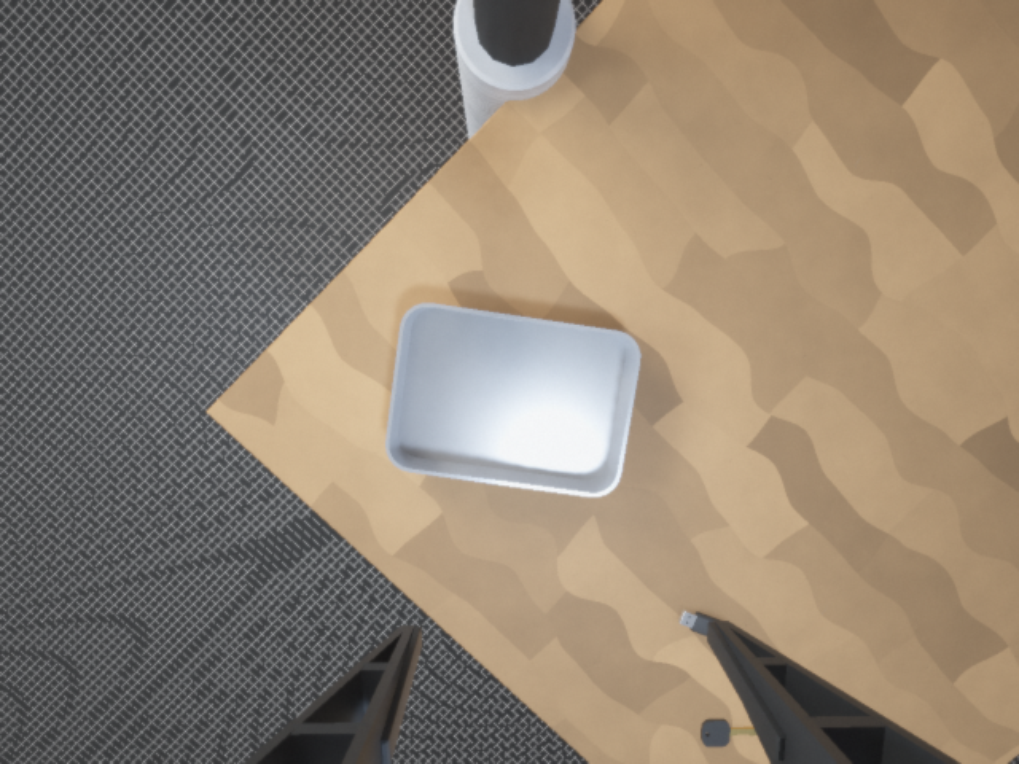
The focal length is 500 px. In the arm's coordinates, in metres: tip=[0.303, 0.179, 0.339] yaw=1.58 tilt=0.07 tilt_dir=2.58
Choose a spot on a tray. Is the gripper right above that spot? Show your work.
Tray: pixel (511, 400)
Spot straight below the gripper: (514, 410)
Gap right in the picture ≈ -0.001 m
Gap up in the picture ≈ 0.008 m
Picture right, in the arm's axes = (cos(yaw), sin(yaw)) = (cos(1.58), sin(1.58)) = (-0.009, 1.000)
Picture up, in the arm's axes = (-sin(yaw), cos(yaw)) = (-1.000, -0.009)
Move = gap right * picture right + gap up * picture up = -0.001 * (-0.009, 1.000) + 0.008 * (-1.000, -0.009) = (-0.008, -0.001) m
Goal = tip + move = (0.303, 0.179) + (-0.008, -0.001) = (0.295, 0.178) m
Distance to move = sqrt((-0.008)^2 + (-0.001)^2) = 0.008 m
Lined up (within 0.02 m)? 0.008 < 0.02, so yes
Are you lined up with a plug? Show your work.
Plug: pixel (696, 621)
Spot straight below the gripper: (514, 410)
Gap right in the picture ≈ 0.154 m
Gap up in the picture ≈ -0.188 m
Picture right, in the arm's axes = (cos(yaw), sin(yaw)) = (cos(1.58), sin(1.58)) = (-0.009, 1.000)
Picture up, in the arm's axes = (-sin(yaw), cos(yaw)) = (-1.000, -0.009)
Move = gap right * picture right + gap up * picture up = 0.154 * (-0.009, 1.000) + (-0.188) * (-1.000, -0.009) = (0.187, 0.156) m
Goal = tip + move = (0.303, 0.179) + (0.187, 0.156) = (0.490, 0.335) m
Distance to move = sqrt(0.187^2 + 0.156^2) = 0.244 m
Lined up (within 0.02 m)? 0.244 >= 0.02, so no
